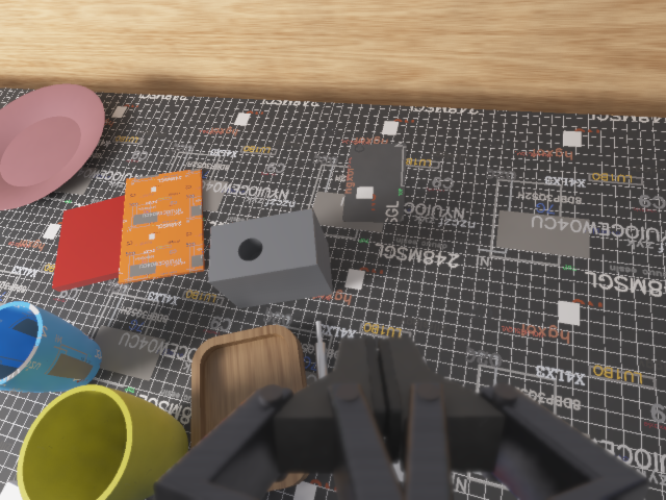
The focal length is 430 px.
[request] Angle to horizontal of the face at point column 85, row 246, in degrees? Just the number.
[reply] 0
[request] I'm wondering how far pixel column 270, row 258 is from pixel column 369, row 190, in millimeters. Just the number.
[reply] 129
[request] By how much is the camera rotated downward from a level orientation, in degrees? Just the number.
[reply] 62
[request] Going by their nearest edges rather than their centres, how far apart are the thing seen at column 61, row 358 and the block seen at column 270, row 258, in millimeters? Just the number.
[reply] 117
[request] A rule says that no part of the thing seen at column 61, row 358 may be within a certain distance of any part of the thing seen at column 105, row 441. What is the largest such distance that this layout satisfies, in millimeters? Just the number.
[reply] 44
